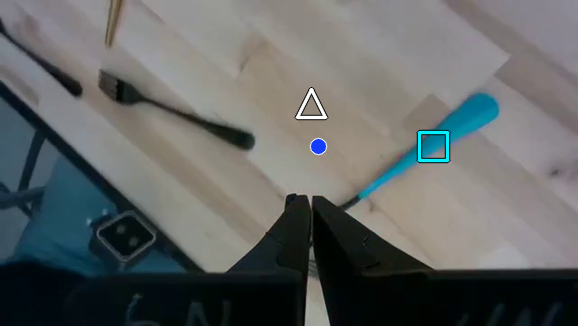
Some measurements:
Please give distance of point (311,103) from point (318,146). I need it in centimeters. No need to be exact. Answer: about 3 centimeters
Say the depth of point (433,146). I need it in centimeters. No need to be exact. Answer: about 21 centimeters
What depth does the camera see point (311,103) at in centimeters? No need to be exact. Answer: about 23 centimeters
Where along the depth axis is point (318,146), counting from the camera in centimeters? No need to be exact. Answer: about 24 centimeters
